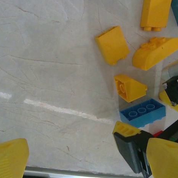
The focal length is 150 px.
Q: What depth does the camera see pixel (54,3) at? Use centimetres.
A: 17.0 centimetres
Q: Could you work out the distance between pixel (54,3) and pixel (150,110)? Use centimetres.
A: 20.1 centimetres
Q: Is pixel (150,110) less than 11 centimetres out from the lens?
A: no
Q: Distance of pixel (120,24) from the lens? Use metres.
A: 0.199 metres
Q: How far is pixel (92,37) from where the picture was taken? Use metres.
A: 0.195 metres
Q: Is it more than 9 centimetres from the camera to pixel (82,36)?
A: yes
